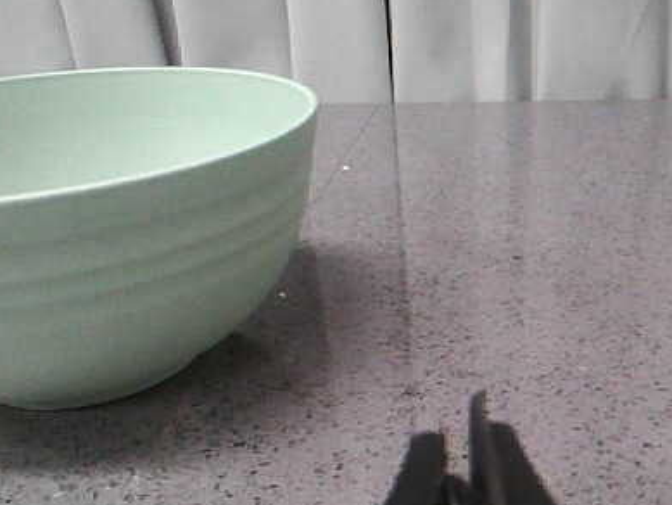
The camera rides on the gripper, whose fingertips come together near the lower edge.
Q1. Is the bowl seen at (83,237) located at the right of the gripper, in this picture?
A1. No

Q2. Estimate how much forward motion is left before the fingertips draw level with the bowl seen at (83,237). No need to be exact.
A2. About 5 in

